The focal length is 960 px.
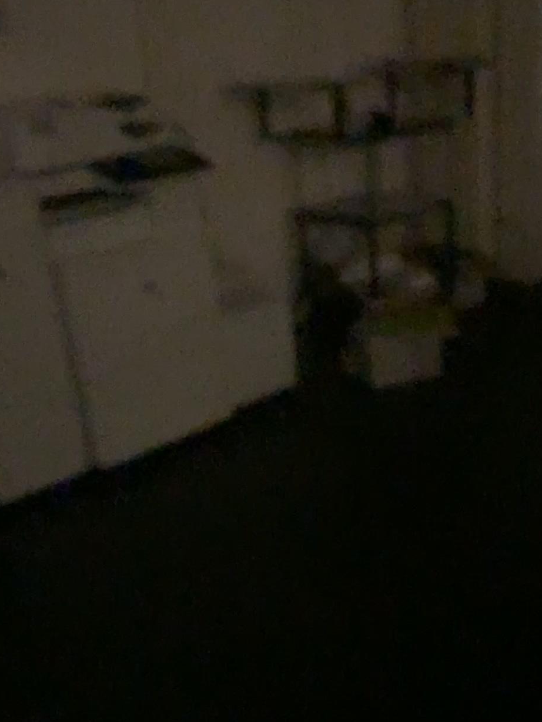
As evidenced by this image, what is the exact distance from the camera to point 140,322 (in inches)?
127

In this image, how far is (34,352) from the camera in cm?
304

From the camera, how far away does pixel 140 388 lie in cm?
330

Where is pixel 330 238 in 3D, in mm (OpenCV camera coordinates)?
(297, -609, 4801)

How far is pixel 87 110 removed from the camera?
11.4ft

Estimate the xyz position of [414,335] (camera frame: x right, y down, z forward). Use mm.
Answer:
(564, -101, 3766)

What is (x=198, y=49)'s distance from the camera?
13.4 ft

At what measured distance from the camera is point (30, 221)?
2.97m

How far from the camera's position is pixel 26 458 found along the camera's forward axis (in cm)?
313

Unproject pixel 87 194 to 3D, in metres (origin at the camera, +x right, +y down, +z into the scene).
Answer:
(-0.58, -0.53, 3.12)

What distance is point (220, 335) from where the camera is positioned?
3515 mm

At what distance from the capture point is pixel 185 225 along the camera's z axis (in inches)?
129

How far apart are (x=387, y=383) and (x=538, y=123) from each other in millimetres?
1574
